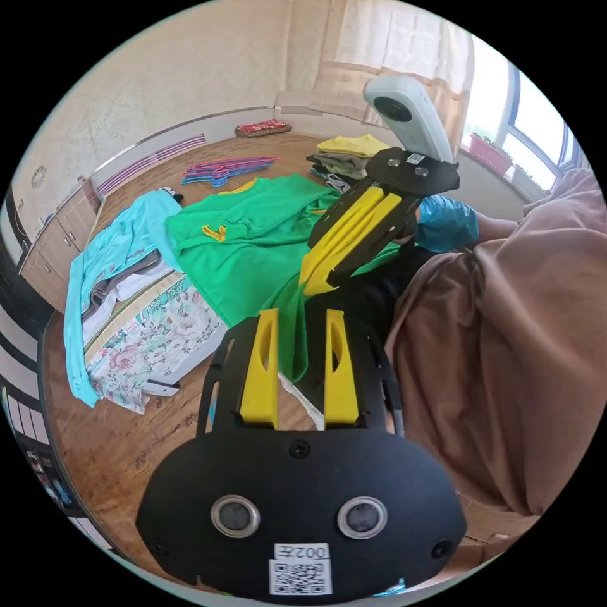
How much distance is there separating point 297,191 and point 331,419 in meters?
0.64

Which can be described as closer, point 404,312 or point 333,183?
point 404,312

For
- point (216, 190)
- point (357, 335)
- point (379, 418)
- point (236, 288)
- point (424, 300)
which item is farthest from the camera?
point (216, 190)

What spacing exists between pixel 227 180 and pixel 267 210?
41.9 cm

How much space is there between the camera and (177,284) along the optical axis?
1.156ft

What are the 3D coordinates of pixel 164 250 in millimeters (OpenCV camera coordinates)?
(-362, -148, 351)

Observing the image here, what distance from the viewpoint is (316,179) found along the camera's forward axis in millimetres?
648

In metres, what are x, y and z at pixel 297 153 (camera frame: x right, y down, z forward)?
(-0.059, -0.990, 0.882)

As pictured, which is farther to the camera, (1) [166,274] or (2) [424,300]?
(1) [166,274]

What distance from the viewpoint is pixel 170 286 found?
34.6 centimetres

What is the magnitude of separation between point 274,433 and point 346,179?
2.516 ft

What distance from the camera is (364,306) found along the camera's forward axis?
23.1cm

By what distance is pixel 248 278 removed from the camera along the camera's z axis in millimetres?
339

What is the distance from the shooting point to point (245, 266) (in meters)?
0.35

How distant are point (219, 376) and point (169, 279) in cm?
41.4

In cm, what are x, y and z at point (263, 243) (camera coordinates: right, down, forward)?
(-10.6, -15.9, 41.0)

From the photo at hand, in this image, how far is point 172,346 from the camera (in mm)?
451

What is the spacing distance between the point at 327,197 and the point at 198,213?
399 millimetres

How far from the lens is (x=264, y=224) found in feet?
1.35

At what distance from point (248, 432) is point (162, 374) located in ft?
2.18

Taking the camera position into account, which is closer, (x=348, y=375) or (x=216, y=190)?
(x=348, y=375)

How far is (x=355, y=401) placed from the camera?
0.07m

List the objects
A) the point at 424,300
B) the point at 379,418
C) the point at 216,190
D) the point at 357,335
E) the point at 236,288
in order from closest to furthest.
the point at 379,418
the point at 357,335
the point at 424,300
the point at 236,288
the point at 216,190
